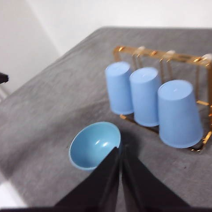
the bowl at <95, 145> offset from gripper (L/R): 2.3 inches left
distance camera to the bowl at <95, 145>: 19.1 inches
